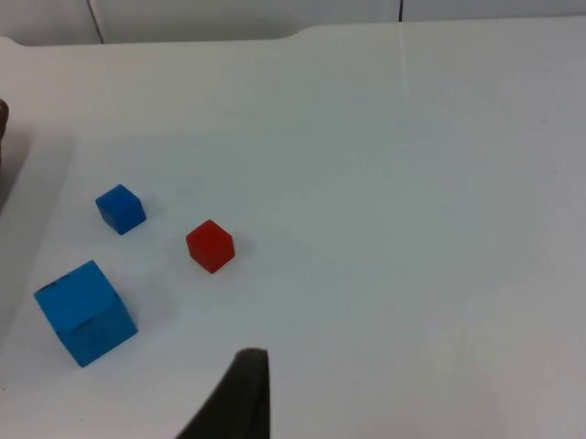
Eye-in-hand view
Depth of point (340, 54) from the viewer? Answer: around 68.7cm
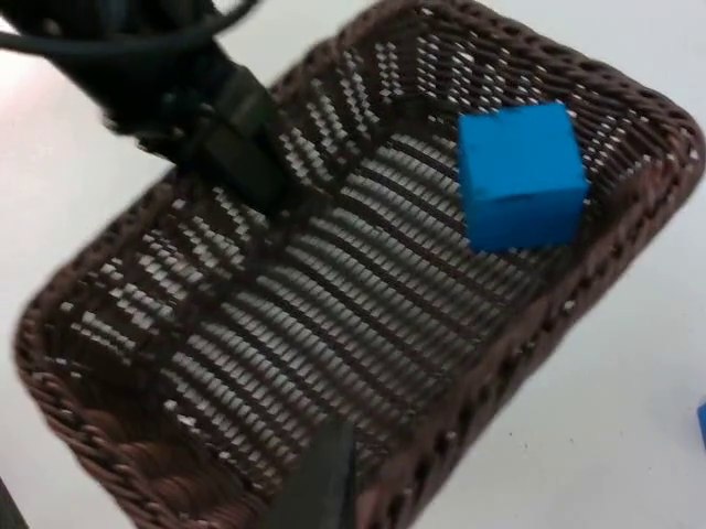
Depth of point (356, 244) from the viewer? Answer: around 48.3cm
